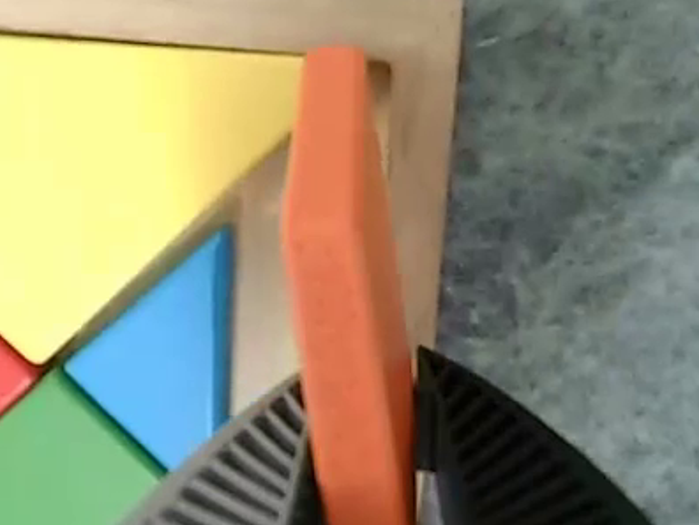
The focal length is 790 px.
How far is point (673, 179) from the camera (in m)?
0.130
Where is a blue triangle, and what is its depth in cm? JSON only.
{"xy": [156, 366], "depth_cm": 12.7}
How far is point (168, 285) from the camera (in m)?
0.124
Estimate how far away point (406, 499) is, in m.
0.100
